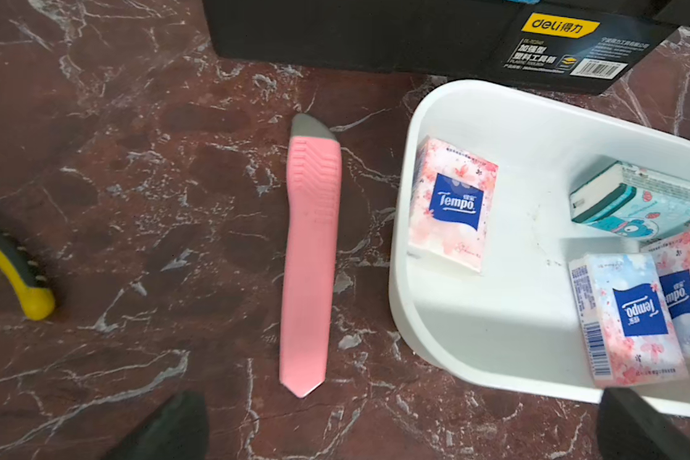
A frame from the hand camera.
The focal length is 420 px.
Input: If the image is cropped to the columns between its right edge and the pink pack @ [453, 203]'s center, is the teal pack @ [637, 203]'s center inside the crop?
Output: yes
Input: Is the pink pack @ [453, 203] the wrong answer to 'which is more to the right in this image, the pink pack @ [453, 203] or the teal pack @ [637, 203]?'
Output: yes
